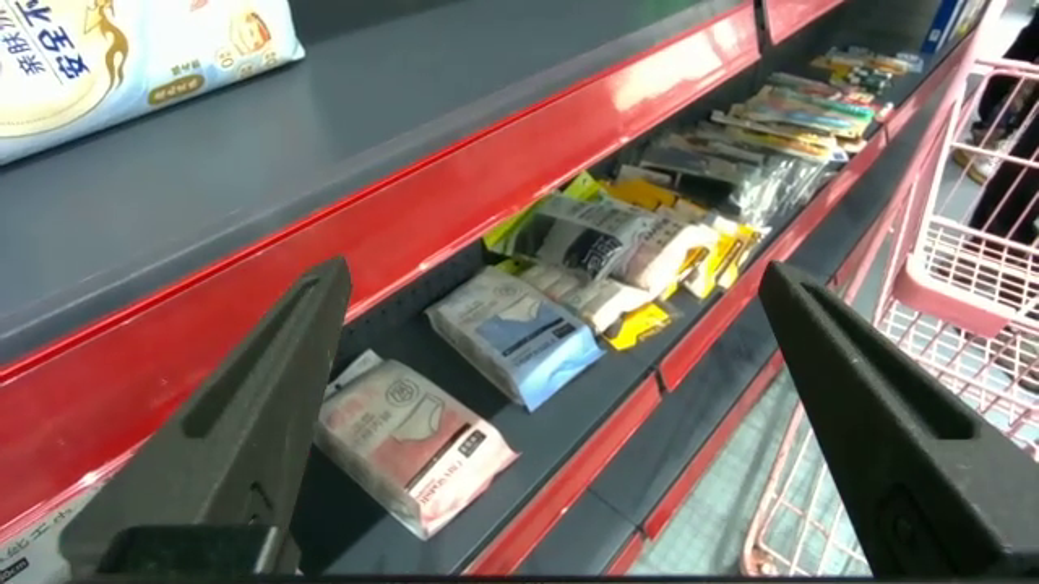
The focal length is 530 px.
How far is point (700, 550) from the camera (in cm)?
95.5
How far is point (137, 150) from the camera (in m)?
0.219
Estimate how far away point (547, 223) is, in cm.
74.8
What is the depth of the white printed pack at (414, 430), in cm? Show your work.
Real size ≈ 12.6 cm
Opposite edges: (363, 488), (446, 395)
Apparent size = √((446 − 363)² + (488 − 395)²) = 125 px
Depth = focal length × real size / apparent size = 530 × 12.6 / 125 = 53.4 cm
